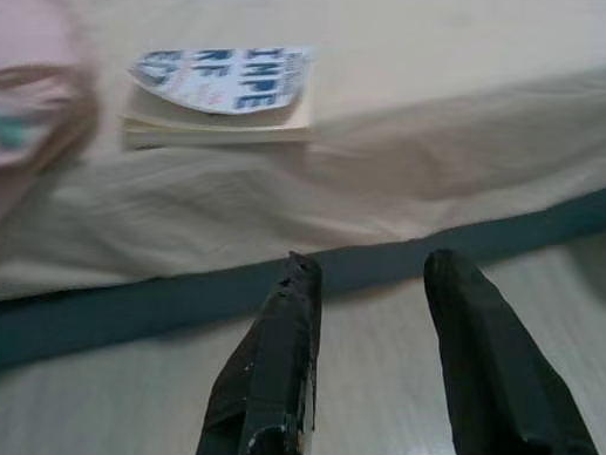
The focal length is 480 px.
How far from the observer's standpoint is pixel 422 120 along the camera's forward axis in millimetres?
581

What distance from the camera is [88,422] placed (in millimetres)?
816

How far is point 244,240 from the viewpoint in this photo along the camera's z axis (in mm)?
622

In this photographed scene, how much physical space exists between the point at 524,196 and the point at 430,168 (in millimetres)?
172

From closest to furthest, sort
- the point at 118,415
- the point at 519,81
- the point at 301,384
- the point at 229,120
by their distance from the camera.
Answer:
the point at 301,384 < the point at 229,120 < the point at 519,81 < the point at 118,415

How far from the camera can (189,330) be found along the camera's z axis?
2.975 feet

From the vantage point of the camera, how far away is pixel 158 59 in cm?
54.4

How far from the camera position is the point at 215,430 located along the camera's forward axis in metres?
0.065

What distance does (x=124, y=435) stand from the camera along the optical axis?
792 millimetres

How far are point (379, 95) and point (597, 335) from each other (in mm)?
609

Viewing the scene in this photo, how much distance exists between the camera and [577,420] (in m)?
0.062

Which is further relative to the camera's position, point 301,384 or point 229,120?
point 229,120

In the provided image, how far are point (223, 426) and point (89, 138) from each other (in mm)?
534

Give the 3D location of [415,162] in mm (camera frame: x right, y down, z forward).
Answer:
(142, -81, 593)

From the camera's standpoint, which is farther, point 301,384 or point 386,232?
point 386,232

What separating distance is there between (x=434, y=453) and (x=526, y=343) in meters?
0.727

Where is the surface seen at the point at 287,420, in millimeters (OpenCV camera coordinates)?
(-2, 25, 63)

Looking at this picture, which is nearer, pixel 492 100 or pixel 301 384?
pixel 301 384

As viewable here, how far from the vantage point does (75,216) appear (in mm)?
556

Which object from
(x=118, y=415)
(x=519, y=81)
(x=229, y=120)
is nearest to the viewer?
(x=229, y=120)

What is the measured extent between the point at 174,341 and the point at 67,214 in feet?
1.356

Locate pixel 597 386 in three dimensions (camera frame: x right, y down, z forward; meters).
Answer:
(0.483, 0.261, 0.758)

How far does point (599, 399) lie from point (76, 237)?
80.5cm
